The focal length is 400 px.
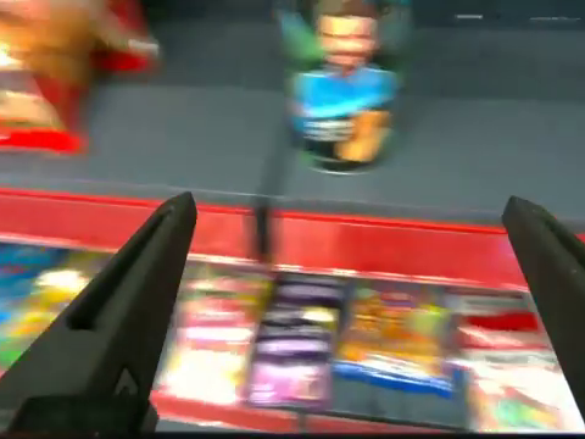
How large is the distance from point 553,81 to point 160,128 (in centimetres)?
33.4

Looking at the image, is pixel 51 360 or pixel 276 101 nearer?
pixel 51 360

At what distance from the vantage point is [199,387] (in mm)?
572

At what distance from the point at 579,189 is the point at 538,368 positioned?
0.39 metres

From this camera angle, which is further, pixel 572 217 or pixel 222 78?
pixel 222 78

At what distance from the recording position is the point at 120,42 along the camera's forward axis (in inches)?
15.64

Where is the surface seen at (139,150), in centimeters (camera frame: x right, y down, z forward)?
(-11.1, -5.0, 30.5)

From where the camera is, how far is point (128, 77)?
0.39 metres

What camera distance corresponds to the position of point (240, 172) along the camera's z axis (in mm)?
278

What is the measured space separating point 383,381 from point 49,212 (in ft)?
1.48

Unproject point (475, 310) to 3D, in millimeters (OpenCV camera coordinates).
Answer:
(283, 141, 595)

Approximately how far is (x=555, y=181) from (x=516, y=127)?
6.2 cm

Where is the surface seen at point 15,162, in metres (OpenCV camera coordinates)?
(-0.201, -0.041, 0.308)

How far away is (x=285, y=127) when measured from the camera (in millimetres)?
312

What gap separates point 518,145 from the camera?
0.28m

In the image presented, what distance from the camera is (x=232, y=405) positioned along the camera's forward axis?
1.827ft

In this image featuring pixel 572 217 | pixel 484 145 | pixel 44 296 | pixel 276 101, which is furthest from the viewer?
pixel 44 296

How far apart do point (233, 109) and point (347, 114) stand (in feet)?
0.43

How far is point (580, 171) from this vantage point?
252mm

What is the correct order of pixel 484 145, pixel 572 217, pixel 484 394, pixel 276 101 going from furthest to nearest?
pixel 484 394 > pixel 276 101 > pixel 484 145 > pixel 572 217

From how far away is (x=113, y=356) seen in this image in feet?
0.26

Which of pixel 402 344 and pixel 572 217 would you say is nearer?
pixel 572 217

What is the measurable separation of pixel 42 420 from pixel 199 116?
0.29 metres
